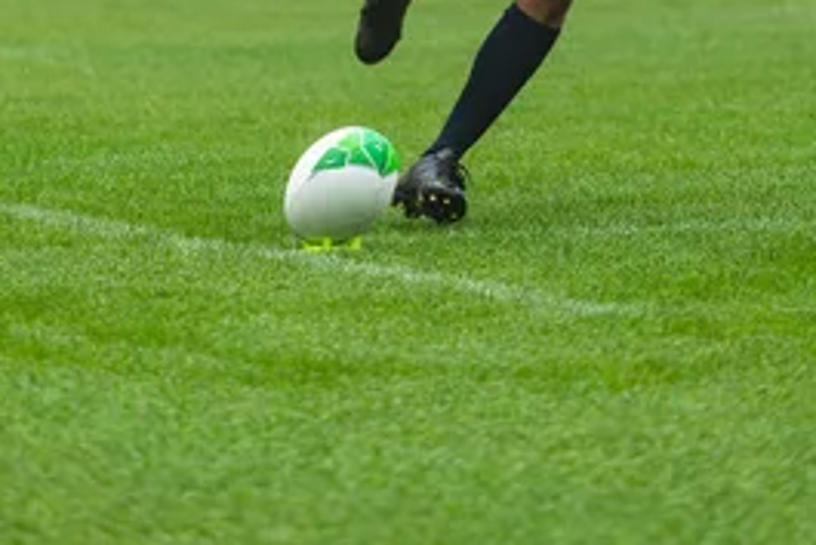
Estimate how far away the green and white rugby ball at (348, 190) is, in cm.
965.1
